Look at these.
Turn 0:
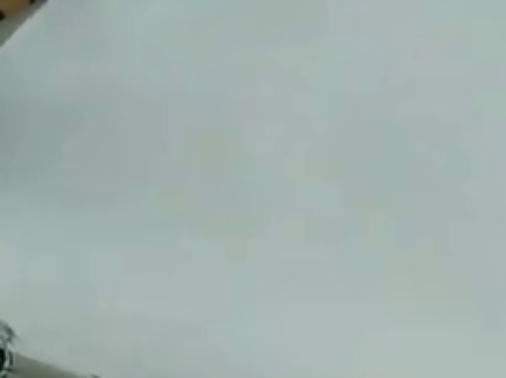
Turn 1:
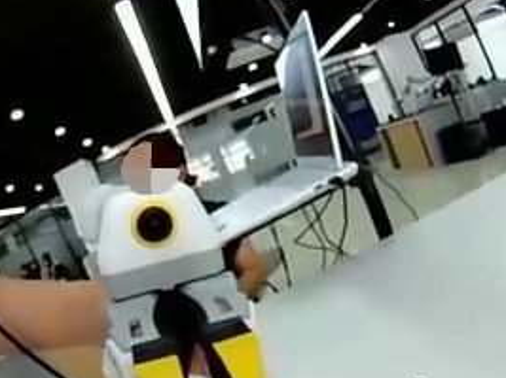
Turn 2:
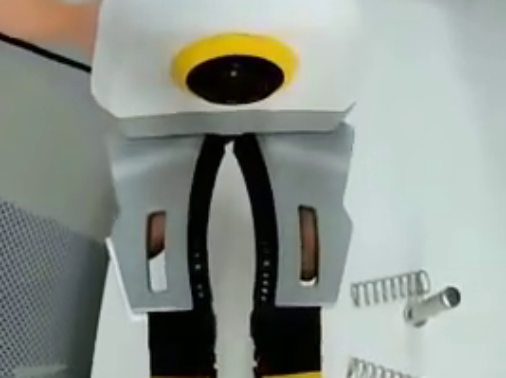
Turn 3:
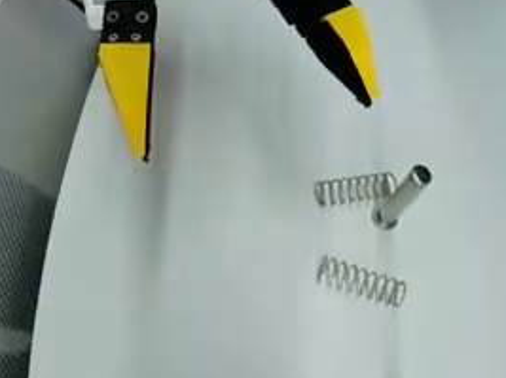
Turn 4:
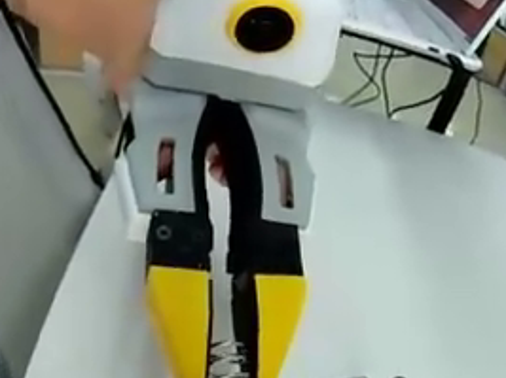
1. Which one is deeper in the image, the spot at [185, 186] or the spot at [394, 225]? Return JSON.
{"result": "spot at [394, 225]"}
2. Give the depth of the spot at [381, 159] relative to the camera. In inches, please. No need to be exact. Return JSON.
{"result_in": 19}
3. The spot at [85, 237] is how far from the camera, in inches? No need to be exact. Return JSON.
{"result_in": 11}
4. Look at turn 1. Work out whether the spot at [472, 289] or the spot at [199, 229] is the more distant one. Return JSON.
{"result": "spot at [472, 289]"}
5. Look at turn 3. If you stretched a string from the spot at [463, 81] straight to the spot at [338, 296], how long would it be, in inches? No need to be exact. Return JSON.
{"result_in": 9}
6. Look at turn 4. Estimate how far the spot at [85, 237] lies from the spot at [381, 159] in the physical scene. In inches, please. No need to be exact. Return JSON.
{"result_in": 14}
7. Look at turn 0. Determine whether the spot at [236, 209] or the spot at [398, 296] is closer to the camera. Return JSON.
{"result": "spot at [398, 296]"}
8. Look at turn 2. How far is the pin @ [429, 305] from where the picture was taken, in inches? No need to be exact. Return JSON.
{"result_in": 8}
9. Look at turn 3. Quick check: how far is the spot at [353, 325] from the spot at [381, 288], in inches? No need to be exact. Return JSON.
{"result_in": 1}
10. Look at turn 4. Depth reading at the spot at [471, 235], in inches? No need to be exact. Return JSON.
{"result_in": 16}
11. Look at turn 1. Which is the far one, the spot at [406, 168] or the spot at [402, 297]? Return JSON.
{"result": "spot at [406, 168]"}
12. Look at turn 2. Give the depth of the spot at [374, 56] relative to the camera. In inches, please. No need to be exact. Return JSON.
{"result_in": 14}
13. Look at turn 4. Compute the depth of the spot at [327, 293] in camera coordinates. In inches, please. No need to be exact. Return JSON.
{"result_in": 12}
